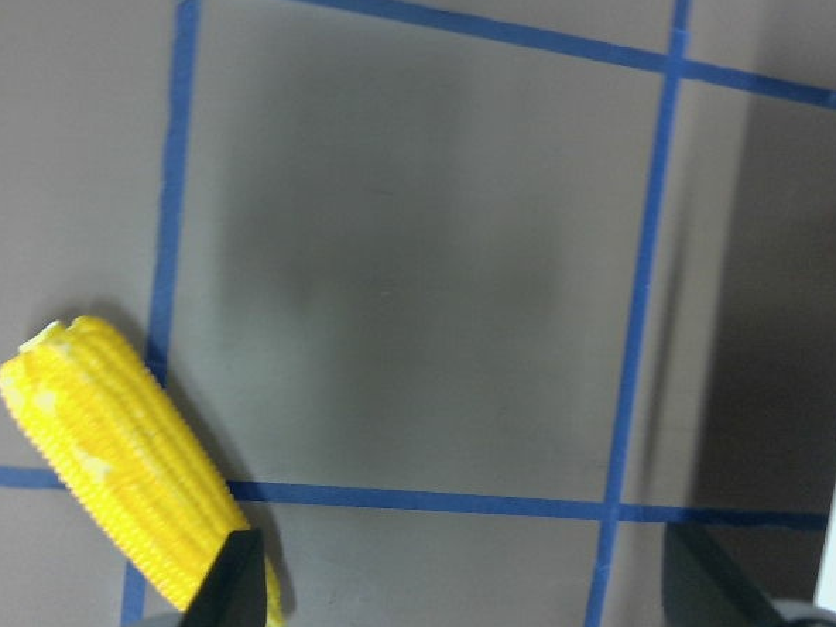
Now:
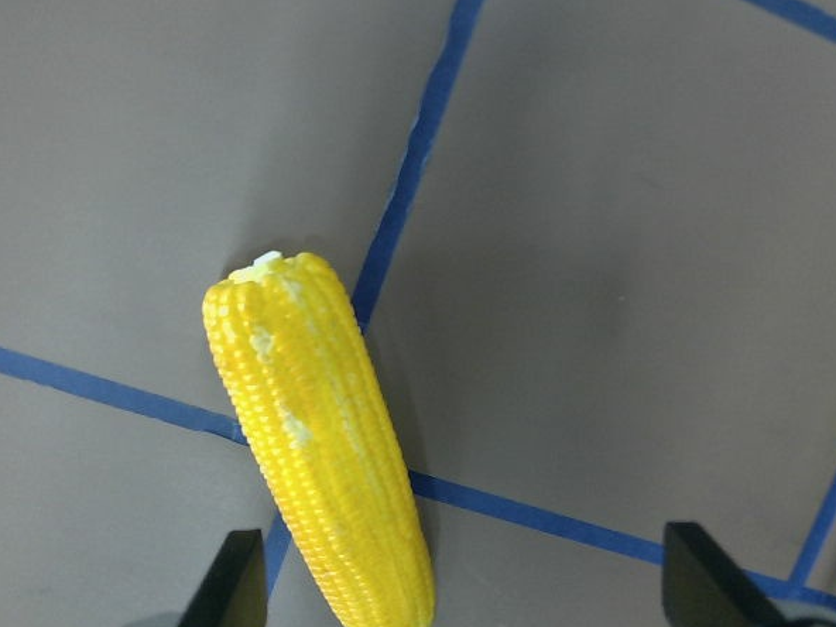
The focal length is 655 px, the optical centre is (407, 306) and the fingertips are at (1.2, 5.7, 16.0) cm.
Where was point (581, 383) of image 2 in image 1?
[368, 372]
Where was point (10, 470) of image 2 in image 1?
out of view
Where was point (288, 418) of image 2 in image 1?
[86, 458]
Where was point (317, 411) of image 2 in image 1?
[110, 447]
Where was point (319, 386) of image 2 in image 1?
[106, 425]
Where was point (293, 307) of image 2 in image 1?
[66, 365]
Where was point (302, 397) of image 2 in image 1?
[93, 438]
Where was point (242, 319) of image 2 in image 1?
[25, 385]
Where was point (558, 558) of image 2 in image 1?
[394, 528]
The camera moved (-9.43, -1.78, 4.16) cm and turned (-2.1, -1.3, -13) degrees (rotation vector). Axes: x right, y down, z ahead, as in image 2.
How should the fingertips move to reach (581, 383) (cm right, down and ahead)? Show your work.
Match in image 1: (368, 372)
Lens distortion: small
Corrected for the turn = (368, 372) rotated by (2.1, 1.3, 13) degrees = (372, 339)
Disparity in x = 372 - 581 = -209 px
Pixels from centre = 372 - 407 = -35 px
Depth = (focal length * move right - pixels from centre * move ahead) / disparity = (655 * (-9.43) - (-35) * 4.16) / (-209) = (-6176.65 - (-145.6)) / (-209) = -6031.05 / (-209) = 28.9 cm
Right of the camera = (x - centre x) * depth / focal length = (581 - 407) * 28.9 / 655 = 7.7 cm
Down from the camera = (y - centre y) * depth / focal length = (383 - 306) * 28.9 / 655 = 3.4 cm
From the fingertips = (right, down, depth) - fingertips = (7.7, 3.4, 28.9) - (1.2, 5.7, 16.0) = (6.5, -2.3, 12.9) cm
Between the fingers? no
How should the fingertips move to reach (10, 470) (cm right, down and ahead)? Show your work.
Match in image 1: out of view, so can't triangulate
Estimated depth ~ 26.1 cm
Right of the camera = (x - centre x) * depth / focal length = (10 - 407) * 26.1 / 655 = -15.8 cm
Down from the camera = (y - centre y) * depth / focal length = (470 - 306) * 26.1 / 655 = 6.5 cm
From the fingertips = (right, down, depth) - fingertips = (-15.8, 6.5, 26.1) - (1.2, 5.7, 16.0) = (-17.0, 0.8, 10.1) cm
Between the fingers? no
